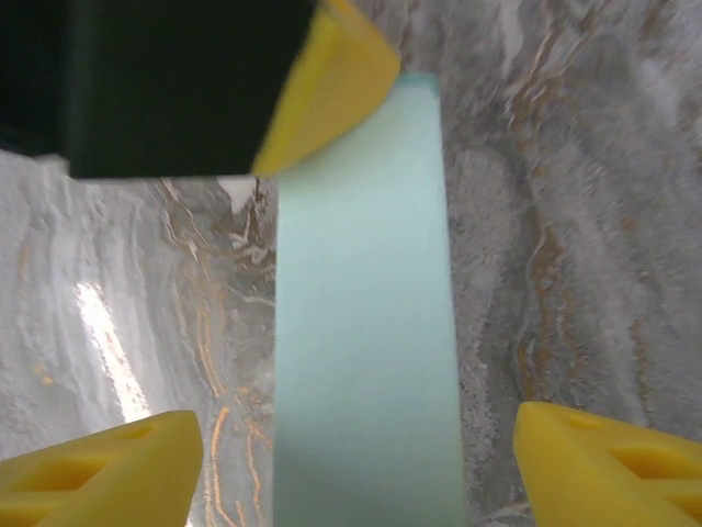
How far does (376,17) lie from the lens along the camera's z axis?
0.23 m

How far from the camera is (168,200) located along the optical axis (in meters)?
0.22

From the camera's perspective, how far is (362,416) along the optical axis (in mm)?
89

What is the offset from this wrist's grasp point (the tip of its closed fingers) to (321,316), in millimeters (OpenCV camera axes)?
(-8, -24, 1)

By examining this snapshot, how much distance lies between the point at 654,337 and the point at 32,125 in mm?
232

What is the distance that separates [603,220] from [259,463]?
0.20 m

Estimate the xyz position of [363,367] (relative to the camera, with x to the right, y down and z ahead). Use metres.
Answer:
(0.002, 0.022, 0.092)

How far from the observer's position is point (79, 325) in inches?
8.03

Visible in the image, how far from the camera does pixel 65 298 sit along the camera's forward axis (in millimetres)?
207

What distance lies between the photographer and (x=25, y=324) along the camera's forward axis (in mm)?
205

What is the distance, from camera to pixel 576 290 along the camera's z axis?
197 millimetres

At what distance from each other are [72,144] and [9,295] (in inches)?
7.15

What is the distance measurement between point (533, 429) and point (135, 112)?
0.310 feet

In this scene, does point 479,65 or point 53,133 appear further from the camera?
point 479,65

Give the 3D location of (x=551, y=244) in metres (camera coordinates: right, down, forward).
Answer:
(0.094, -0.009, 0.202)

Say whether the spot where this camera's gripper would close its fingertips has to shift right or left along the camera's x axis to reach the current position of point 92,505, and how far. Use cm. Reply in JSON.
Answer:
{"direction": "left", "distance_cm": 3.6}

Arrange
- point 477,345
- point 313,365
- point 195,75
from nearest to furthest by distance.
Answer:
point 195,75 < point 313,365 < point 477,345

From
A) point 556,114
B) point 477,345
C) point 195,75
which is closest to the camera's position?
point 195,75

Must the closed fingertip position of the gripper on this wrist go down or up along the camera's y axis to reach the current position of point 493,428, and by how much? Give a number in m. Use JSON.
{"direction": "down", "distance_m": 0.036}

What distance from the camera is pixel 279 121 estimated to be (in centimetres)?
8.0

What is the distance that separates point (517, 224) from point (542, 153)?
0.131ft

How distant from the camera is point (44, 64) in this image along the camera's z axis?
72 millimetres

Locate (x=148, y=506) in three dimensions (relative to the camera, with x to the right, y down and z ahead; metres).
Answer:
(-0.034, 0.041, 0.072)

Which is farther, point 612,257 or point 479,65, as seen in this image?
point 479,65

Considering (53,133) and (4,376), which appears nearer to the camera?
(53,133)

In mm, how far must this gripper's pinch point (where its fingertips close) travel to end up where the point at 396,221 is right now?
47

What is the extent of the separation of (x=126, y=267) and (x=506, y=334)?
0.18 metres
